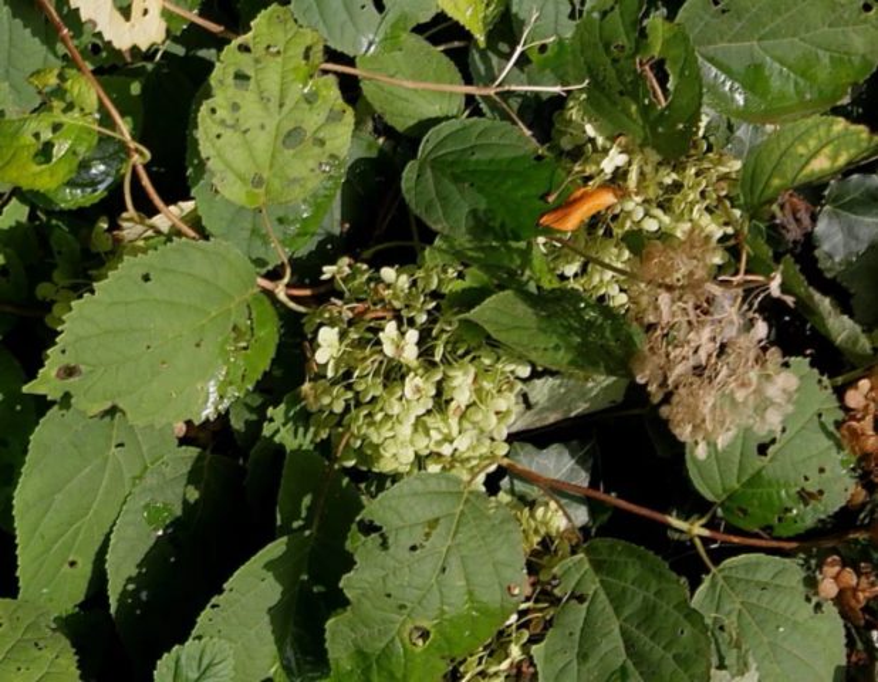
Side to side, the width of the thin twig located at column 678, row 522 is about 0.4 centimeters.
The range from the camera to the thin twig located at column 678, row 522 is 73.0 centimeters.
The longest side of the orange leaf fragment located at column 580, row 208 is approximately 3.6 centimeters.
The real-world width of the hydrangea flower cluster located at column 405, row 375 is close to 10.3 centimeters.
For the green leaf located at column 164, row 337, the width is 7.0 centimeters.
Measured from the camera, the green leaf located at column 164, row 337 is 66.3 centimeters away.
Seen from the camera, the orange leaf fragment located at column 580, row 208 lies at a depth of 69.8 centimeters.
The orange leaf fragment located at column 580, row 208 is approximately 1.2 centimeters in width.
